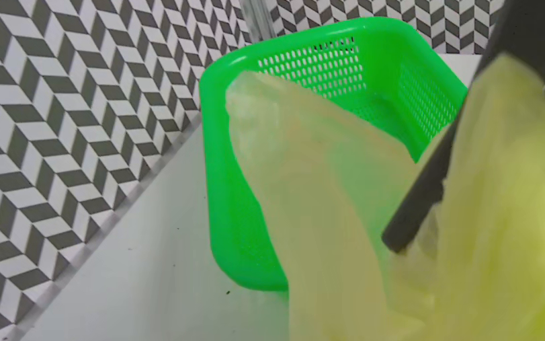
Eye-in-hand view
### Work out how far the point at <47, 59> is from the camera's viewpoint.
It's 53.1 centimeters away.

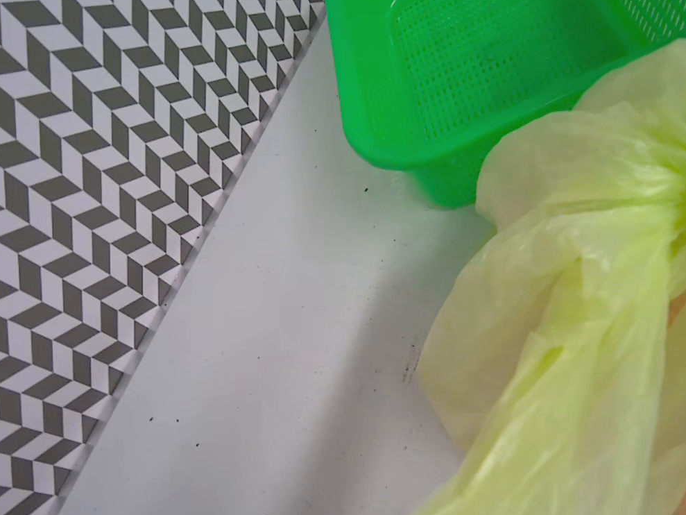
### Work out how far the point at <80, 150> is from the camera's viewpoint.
It's 44.0 centimeters away.

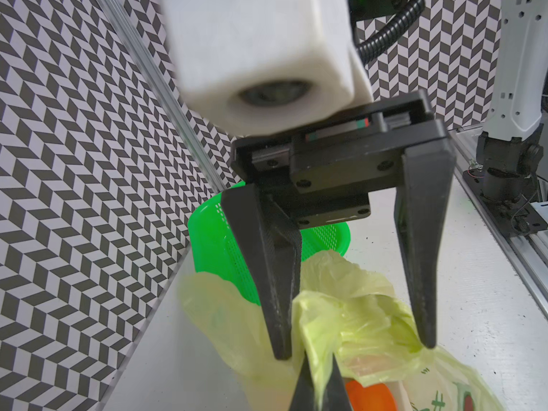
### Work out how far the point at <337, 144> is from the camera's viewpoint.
It's 9.8 centimeters away.

